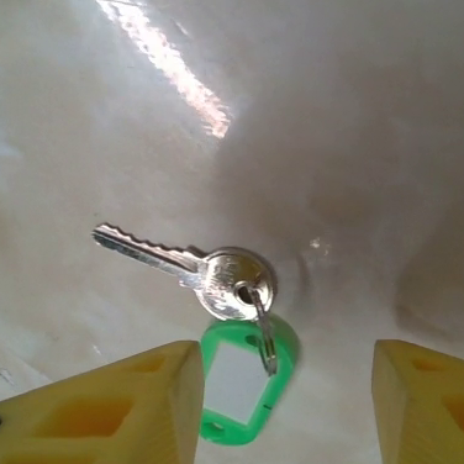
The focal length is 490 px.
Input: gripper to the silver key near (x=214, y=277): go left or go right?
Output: left
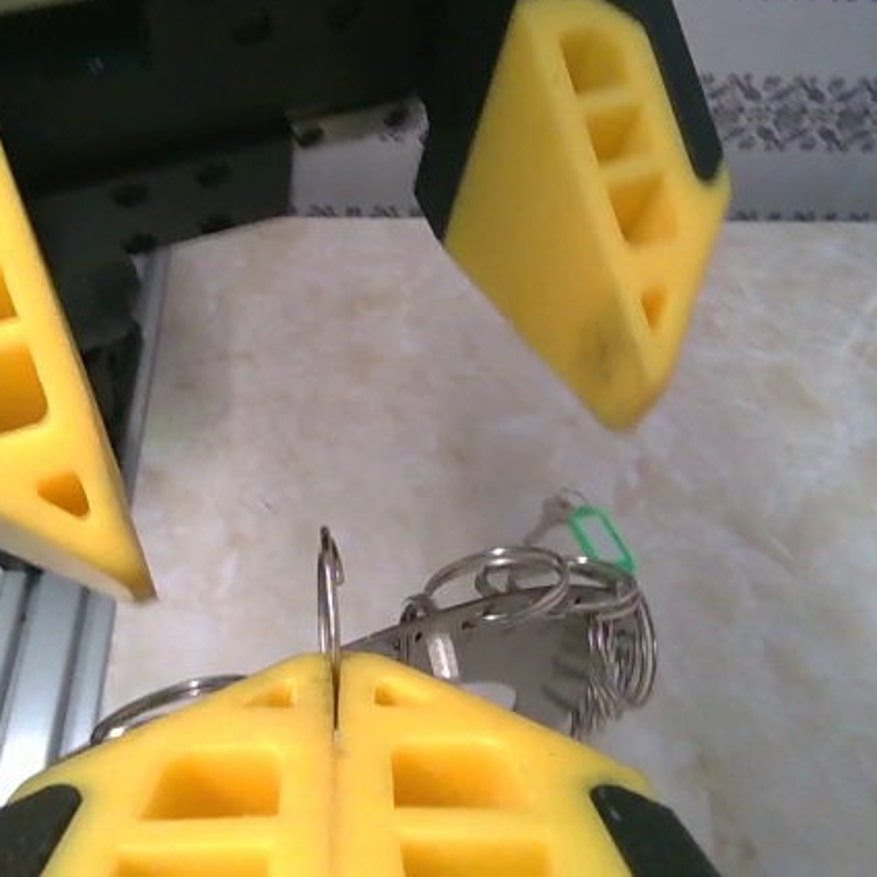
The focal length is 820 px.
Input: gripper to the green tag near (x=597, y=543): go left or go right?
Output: right
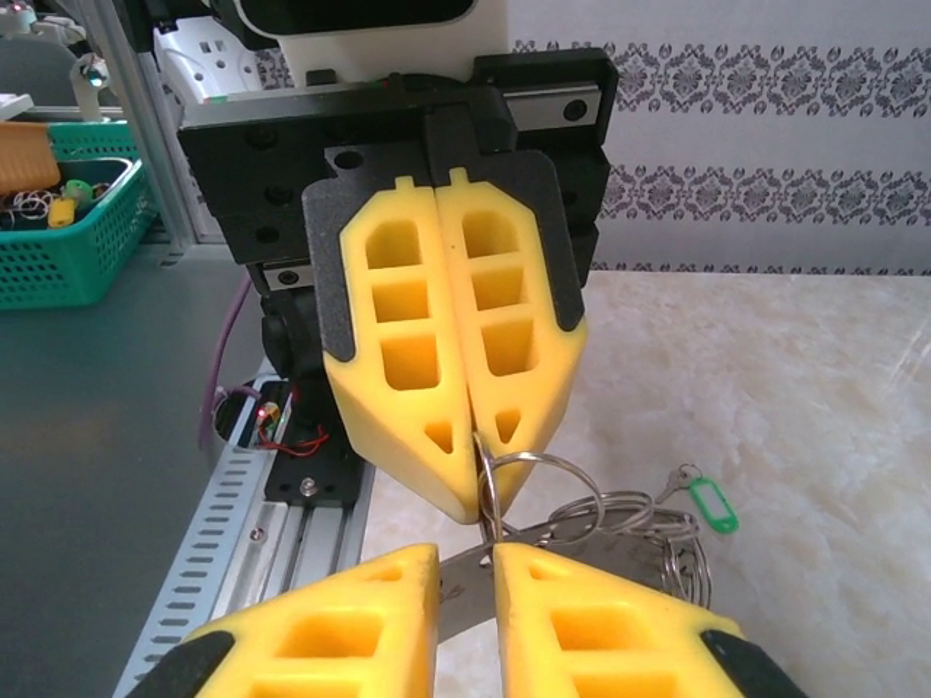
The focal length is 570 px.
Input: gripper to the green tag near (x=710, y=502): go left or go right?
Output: right
